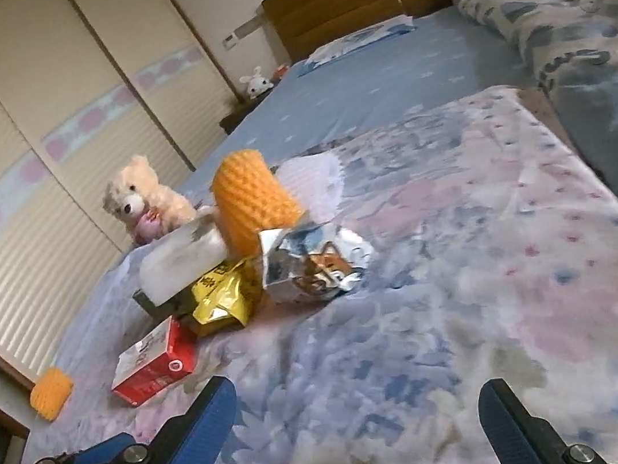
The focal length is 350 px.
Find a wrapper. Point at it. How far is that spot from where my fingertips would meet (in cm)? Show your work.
Where the fingertips would meet: pixel (358, 382), depth ≈ 12.9 cm
Wrapper: pixel (307, 262), depth ≈ 22.4 cm
Ahead = object depth - fingertip depth = 22.4 - 12.9 = 9.5 cm
Right of the fingertips ≈ -3.2 cm
Down from the fingertips ≈ -5.1 cm
Total distance = sqrt(ahead^2 + right^2 + down^2) = sqrt(9.5^2 + (-3.2)^2 + (-5.1)^2) = 11.2 cm
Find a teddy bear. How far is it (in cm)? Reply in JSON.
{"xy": [151, 211], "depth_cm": 59.0}
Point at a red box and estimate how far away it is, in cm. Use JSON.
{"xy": [163, 356], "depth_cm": 24.9}
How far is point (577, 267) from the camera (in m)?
0.163
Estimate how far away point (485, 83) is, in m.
0.601
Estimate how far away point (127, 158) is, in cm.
151.3
